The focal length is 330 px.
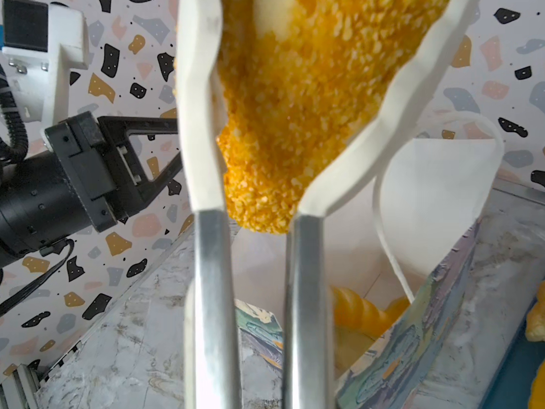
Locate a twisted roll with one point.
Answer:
[358,312]

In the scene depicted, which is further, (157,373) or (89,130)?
(157,373)

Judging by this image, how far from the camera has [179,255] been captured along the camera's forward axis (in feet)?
2.073

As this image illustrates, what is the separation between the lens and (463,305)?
437 mm

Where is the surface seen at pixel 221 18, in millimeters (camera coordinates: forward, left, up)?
(83, 13, 43)

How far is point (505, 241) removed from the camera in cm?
47.7

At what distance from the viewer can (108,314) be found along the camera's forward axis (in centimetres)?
59.9

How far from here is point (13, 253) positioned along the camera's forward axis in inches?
8.34

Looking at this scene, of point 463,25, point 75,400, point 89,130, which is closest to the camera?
point 463,25

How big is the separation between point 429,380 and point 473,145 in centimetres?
28.0

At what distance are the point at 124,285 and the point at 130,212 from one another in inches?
20.18

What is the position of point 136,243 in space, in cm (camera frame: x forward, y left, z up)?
(66.3, 27.8, -7.5)

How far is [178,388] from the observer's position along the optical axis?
0.471 m

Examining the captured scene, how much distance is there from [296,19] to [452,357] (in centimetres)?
43.4

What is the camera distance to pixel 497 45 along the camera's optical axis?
0.448 meters

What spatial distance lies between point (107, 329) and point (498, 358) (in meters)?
0.588

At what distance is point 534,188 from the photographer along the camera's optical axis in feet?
1.757

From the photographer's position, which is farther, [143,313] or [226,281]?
[143,313]
